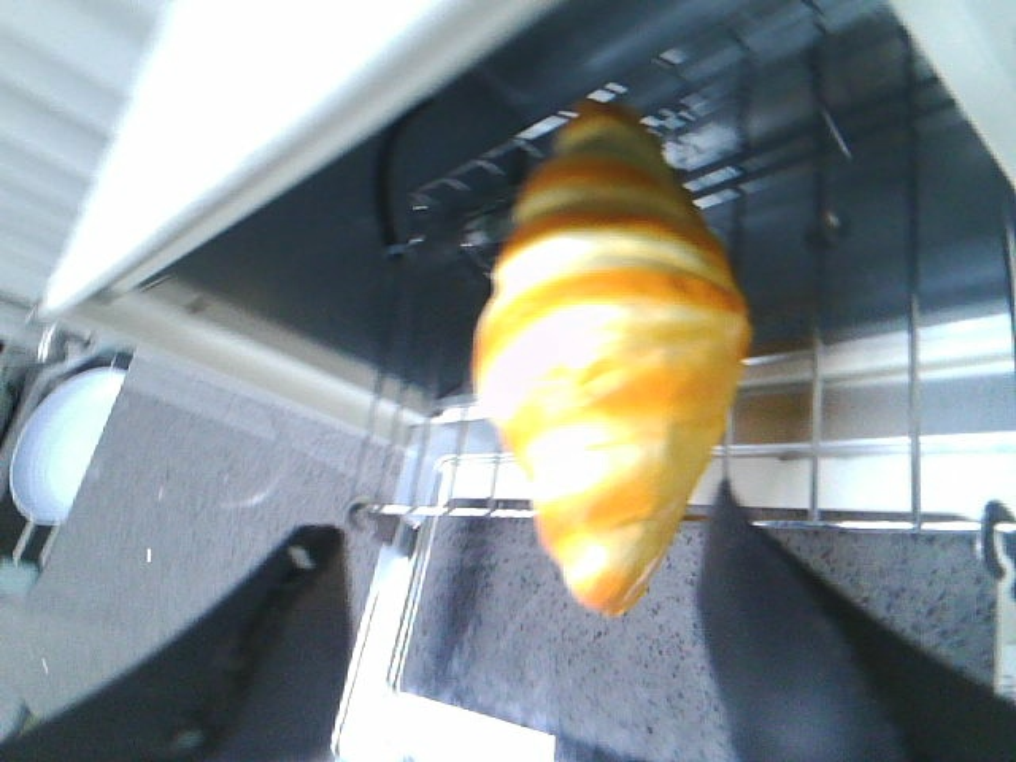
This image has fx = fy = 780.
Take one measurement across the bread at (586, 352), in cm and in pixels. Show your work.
Actual span ≈ 7.4 cm
Edges: (480, 319), (732, 398)
Span in the image = sqrt((732 - 480)^2 + (398 - 319)^2) = 264 px
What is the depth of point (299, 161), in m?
0.16
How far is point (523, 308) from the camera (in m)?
0.21
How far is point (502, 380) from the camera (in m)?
0.21
